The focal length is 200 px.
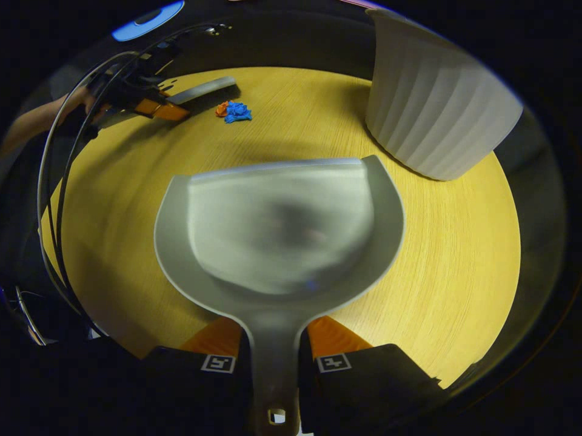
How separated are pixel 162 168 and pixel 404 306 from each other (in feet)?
1.140

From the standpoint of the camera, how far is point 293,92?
0.279m

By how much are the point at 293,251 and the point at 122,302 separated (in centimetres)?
22.3

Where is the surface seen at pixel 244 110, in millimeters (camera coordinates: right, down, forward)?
(-63, -177, 233)

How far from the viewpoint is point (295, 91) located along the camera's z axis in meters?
0.282

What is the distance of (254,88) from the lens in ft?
0.958

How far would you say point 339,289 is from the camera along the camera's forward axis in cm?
13.2

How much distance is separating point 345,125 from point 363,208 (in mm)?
160

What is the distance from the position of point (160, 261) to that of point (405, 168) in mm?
281

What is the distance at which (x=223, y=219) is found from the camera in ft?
0.557

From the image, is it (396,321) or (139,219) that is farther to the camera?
(139,219)

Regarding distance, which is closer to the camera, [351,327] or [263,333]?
[263,333]

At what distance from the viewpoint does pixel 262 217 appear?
16.9 centimetres

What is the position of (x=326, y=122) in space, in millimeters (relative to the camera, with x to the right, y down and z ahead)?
(53, -153, 242)

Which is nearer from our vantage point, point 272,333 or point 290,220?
point 272,333

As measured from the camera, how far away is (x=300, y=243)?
0.160 metres

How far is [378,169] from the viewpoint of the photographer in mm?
157
